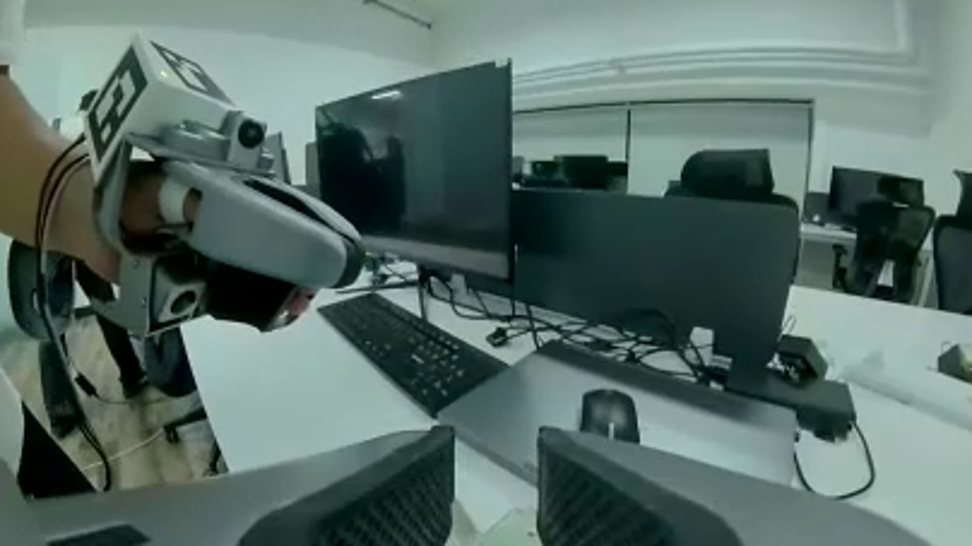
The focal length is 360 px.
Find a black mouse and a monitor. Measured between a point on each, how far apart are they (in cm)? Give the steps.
Black mouse: pixel (609, 414), depth ≈ 33.8 cm
Monitor: pixel (410, 157), depth ≈ 68.9 cm
Gap in the image plane ≈ 44.7 cm
Depth gap = 68.9 - 33.8 = 35.1 cm
Total distance = √(gap in the image plane² + depth gap²) = √(44.7² + 35.1²) = 56.8 cm
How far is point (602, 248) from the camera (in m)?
0.618
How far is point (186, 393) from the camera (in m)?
1.011
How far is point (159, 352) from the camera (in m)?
0.931
